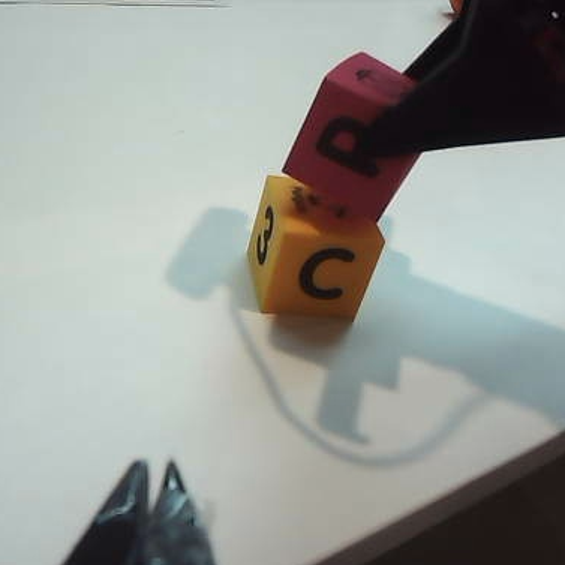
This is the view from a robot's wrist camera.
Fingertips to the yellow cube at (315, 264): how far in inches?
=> 9.3 inches
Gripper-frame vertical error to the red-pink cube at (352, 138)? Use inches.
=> 1.4 inches down
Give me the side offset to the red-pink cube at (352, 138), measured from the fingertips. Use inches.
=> 2.6 inches to the right
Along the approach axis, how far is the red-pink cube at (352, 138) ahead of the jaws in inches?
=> 8.4 inches
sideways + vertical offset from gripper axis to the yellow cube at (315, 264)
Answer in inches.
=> 2.1 inches to the right, then 3.9 inches down
